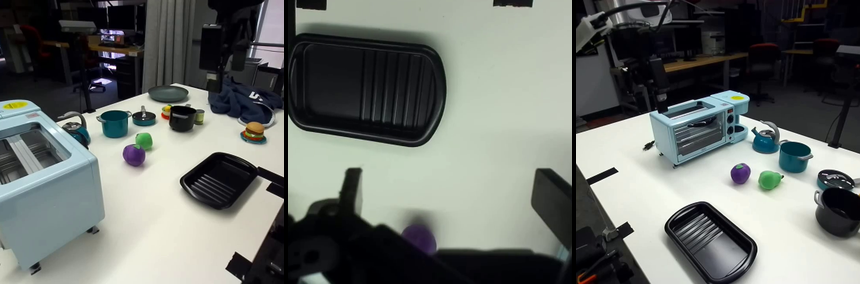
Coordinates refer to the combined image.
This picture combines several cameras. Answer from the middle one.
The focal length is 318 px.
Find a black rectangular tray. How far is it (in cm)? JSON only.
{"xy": [333, 83], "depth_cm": 50.6}
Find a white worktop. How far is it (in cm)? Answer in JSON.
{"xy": [474, 164], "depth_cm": 50.2}
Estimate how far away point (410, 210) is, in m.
0.55
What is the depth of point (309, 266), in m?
0.12
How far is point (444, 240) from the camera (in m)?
0.56
